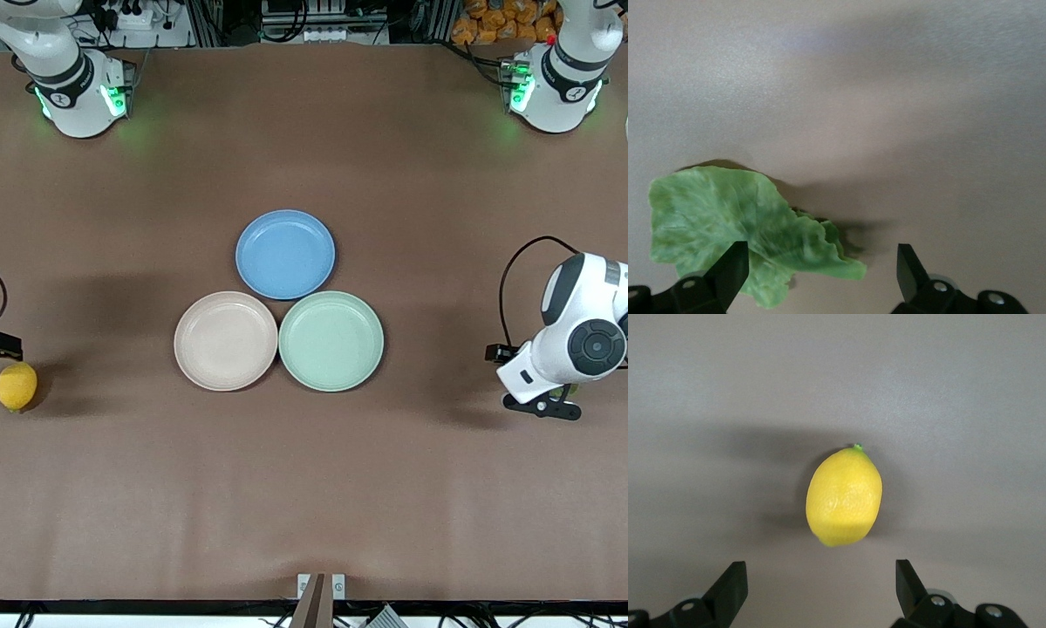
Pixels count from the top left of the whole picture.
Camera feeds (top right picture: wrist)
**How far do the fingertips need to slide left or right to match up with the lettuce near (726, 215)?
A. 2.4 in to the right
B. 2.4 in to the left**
B.

